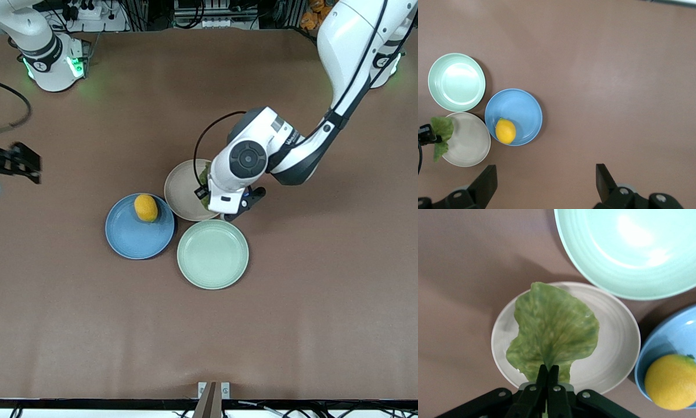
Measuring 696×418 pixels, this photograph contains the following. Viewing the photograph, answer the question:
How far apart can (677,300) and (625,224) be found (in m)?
0.121

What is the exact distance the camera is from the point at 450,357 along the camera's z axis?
10.89 inches

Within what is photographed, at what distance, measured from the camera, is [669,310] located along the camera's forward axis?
0.227m

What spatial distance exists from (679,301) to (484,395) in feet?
0.791

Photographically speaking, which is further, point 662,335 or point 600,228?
point 662,335

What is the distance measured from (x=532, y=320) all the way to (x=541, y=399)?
0.213 feet

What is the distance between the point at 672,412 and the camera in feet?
1.071

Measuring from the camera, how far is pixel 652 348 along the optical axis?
0.243 m

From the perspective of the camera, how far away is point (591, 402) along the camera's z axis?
10.2cm

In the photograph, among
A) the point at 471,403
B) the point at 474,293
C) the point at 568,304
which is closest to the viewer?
the point at 471,403

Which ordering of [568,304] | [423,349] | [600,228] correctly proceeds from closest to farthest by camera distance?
[568,304] → [600,228] → [423,349]

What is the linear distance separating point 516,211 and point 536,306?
0.348 ft

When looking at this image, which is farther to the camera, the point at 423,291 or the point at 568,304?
the point at 423,291

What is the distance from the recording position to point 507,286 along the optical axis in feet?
0.720

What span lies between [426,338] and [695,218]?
369 mm

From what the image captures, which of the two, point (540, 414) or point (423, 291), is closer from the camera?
point (540, 414)

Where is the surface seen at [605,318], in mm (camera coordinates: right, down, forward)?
(64, 6, 227)

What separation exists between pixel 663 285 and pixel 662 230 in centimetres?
5.8

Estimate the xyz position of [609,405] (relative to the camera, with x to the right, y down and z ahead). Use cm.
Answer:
(3.0, 5.3, 9.9)

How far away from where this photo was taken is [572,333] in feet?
0.491

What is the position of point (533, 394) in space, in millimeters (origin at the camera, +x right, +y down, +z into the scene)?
(-15, 51, 110)

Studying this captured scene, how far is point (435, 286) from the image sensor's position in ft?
0.729

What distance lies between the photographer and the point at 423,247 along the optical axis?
0.659 ft
